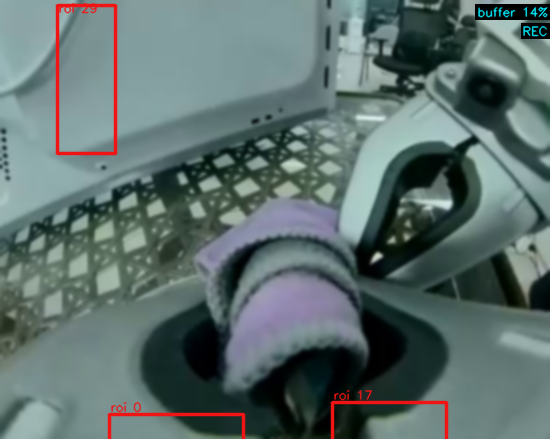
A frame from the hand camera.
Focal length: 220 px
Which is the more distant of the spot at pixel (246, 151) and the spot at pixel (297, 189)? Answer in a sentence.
Of the spot at pixel (246, 151) and the spot at pixel (297, 189), the one sitting further away is the spot at pixel (246, 151).
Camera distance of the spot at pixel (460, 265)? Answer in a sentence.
From where the picture was taken, the spot at pixel (460, 265) is about 8.4 cm away.
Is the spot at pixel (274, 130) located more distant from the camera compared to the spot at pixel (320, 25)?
Yes.
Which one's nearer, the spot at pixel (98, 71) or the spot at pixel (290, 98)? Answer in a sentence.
Between the spot at pixel (98, 71) and the spot at pixel (290, 98), the lens is nearest to the spot at pixel (98, 71).
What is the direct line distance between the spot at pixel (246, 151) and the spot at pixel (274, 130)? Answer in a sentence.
A straight line from the spot at pixel (246, 151) to the spot at pixel (274, 130) would be 5.0 cm long.
